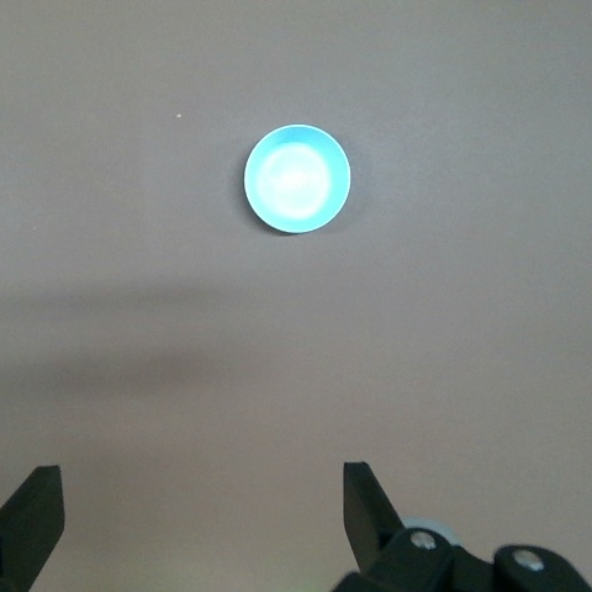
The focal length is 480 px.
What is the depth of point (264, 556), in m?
0.662
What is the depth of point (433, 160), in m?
0.573
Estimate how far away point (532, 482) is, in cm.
63.6
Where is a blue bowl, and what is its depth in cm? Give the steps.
Location: (296, 178)
Edges: (297, 125), (297, 232)
Apparent span = 232 - 125 = 107 px
Actual span ≈ 12.4 cm
Distance from the camera = focal length · actual span / apparent span = 480 · 12.4 / 107 = 55.6 cm
